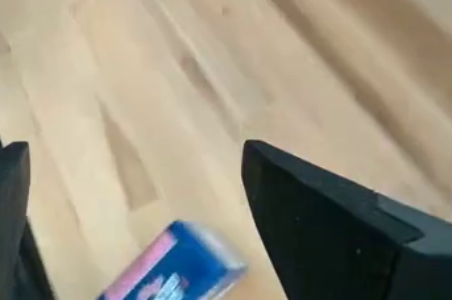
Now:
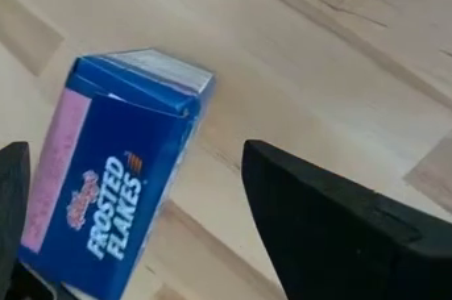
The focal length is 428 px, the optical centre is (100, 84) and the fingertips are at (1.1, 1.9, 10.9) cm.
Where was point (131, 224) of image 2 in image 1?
out of view
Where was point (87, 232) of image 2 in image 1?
out of view
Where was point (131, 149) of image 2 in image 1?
[186, 275]
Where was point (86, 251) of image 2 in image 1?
out of view
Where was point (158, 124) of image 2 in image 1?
[205, 265]
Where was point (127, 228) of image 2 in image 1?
out of view
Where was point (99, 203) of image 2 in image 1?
[157, 296]
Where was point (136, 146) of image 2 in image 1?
[189, 275]
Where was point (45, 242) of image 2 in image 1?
out of view
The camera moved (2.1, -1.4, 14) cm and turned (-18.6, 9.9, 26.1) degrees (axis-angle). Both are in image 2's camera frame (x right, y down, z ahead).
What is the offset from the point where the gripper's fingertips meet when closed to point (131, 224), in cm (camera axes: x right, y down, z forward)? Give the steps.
In image 1: out of view, so can't triangulate
Depth by eye: about 12.8 cm
Right of the camera = (x - centre x) * depth / focal length = (131 - 100) * 12.8 / 428 = 0.9 cm
Down from the camera = (y - centre y) * depth / focal length = (224 - 84) * 12.8 / 428 = 4.2 cm
Offset = (right, down, depth) - fingertips = (0.9, 4.2, 12.8) - (1.1, 1.9, 10.9) = (-0.2, 2.3, 1.9) cm
Between the fingers? no
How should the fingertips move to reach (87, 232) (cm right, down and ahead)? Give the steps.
In image 1: out of view, so can't triangulate
Depth by eye: about 13.0 cm
Right of the camera = (x - centre x) * depth / focal length = (87 - 100) * 13.0 / 428 = -0.4 cm
Down from the camera = (y - centre y) * depth / focal length = (232 - 84) * 13.0 / 428 = 4.5 cm
Offset = (right, down, depth) - fingertips = (-0.4, 4.5, 13.0) - (1.1, 1.9, 10.9) = (-1.5, 2.6, 2.1) cm
Between the fingers? no
